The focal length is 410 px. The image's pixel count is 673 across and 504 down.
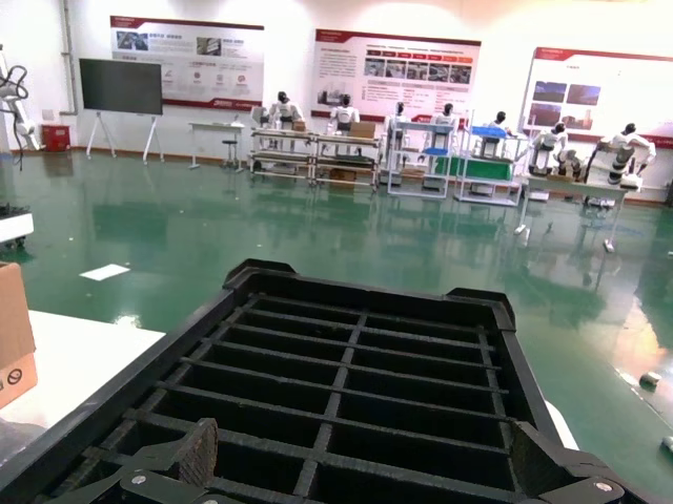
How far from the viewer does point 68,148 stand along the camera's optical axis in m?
7.52

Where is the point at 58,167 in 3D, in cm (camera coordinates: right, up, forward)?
(-444.5, 138.6, 646.3)

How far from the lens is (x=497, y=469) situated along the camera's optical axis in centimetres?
29.6

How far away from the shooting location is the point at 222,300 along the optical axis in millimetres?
464

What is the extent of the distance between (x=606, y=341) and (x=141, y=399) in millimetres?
2688

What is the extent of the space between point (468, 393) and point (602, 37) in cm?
758.9

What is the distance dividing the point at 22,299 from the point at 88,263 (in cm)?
276.0

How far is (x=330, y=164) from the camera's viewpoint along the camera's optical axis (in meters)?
6.68

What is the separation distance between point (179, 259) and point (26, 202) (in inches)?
99.62

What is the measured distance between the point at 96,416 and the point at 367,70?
23.391ft

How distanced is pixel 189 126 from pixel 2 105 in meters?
4.76

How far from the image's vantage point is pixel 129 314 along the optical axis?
2.19m

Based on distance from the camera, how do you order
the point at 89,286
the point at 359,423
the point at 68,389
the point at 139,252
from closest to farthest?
1. the point at 359,423
2. the point at 68,389
3. the point at 89,286
4. the point at 139,252

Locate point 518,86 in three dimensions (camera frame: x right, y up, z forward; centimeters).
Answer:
(280.8, 262.5, 637.2)

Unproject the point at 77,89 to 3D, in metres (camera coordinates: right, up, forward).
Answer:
(-4.657, 2.944, 7.258)

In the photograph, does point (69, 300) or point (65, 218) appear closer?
point (69, 300)

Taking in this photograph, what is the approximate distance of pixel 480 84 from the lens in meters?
6.46

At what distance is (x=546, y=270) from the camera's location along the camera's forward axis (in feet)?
11.91

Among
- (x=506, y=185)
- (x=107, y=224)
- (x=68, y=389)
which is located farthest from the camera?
(x=506, y=185)

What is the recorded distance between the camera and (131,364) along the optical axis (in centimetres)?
33.4

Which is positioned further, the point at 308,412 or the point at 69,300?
the point at 69,300

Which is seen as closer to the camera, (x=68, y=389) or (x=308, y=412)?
(x=308, y=412)

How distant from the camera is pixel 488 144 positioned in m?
6.39
